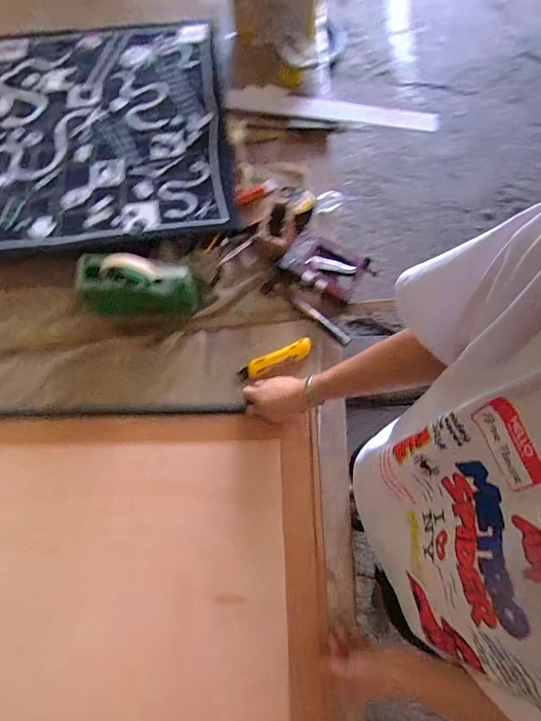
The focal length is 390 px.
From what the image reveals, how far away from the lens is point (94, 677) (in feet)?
1.973

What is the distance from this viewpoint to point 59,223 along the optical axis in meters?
0.792

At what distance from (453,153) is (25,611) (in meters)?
2.472

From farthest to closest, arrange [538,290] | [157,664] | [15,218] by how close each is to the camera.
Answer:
[15,218] > [157,664] > [538,290]

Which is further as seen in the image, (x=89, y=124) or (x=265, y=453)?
(x=89, y=124)

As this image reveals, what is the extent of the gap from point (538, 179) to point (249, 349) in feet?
7.061

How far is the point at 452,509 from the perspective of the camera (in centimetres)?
35.2

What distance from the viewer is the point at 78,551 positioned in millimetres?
657

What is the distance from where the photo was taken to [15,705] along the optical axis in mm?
574

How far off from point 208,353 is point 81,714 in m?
0.628

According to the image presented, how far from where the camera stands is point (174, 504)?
0.668 m

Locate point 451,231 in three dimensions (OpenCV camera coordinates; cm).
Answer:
(85.9, -60.5, 186.6)

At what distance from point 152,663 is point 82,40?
1402 millimetres

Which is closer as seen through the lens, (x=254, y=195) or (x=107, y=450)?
(x=107, y=450)

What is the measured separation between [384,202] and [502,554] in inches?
72.53

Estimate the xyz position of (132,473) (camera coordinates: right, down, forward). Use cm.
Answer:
(-24.3, 20.2, 67.2)

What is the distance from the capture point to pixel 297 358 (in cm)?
73.5

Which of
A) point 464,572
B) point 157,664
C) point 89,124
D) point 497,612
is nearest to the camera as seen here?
point 497,612

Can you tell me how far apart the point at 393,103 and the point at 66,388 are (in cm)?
234.7

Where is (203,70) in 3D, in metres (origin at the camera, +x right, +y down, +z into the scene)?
(-0.164, -0.700, 0.977)

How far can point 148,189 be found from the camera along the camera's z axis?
824 mm

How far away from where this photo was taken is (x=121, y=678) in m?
0.602

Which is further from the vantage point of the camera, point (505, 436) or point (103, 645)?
point (103, 645)
